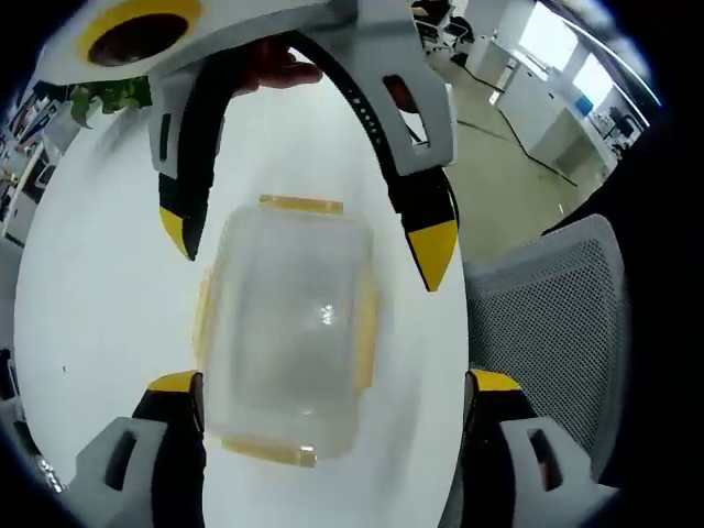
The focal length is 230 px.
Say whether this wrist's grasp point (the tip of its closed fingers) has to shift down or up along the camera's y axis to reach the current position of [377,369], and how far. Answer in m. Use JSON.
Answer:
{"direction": "down", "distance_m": 0.042}

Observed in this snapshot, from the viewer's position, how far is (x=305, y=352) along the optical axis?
0.639 feet

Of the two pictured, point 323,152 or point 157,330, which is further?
point 323,152

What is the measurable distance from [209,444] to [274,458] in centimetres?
7.0

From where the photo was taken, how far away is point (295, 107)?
29.5cm

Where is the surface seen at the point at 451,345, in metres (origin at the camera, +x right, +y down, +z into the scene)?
(0.107, 0.080, 0.207)

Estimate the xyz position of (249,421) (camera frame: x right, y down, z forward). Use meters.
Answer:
(-0.088, 0.144, 0.168)

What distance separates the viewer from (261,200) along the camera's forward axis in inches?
9.36

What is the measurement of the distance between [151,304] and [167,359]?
2.52 inches

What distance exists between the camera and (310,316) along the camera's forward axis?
0.673 feet

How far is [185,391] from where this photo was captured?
6.3 centimetres

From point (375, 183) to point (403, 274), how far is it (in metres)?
0.112

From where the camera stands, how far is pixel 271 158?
0.258m

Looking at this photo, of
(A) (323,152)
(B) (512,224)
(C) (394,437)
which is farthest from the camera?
(B) (512,224)

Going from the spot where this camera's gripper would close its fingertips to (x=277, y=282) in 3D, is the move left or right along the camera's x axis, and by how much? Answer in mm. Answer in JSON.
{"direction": "left", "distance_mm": 60}

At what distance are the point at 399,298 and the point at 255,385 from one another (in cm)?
15.8

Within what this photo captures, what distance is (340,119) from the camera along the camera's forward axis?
0.956ft

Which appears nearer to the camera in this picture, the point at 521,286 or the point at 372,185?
the point at 521,286

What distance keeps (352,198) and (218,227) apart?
15.0cm

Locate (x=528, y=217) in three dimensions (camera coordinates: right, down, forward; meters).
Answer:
(1.369, -0.366, 1.306)

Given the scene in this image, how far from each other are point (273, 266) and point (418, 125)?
0.977 feet

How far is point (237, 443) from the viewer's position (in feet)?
0.516

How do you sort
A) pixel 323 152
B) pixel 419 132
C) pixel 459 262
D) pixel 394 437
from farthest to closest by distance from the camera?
pixel 419 132
pixel 323 152
pixel 459 262
pixel 394 437

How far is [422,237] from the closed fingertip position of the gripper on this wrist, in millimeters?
78

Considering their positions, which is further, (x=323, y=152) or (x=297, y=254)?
(x=323, y=152)

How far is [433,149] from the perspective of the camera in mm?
69

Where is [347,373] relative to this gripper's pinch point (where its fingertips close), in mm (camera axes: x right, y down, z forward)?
(5, 44, 68)
